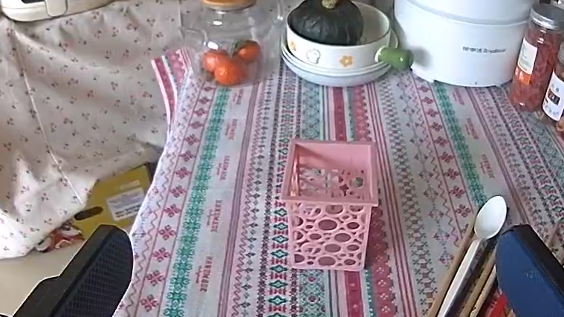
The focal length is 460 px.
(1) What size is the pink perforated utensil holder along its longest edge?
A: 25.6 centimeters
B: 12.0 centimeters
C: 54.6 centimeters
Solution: B
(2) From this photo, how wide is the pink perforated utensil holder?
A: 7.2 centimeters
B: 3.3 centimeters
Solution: A
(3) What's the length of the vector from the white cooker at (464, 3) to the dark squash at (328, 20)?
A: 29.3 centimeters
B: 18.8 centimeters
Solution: B
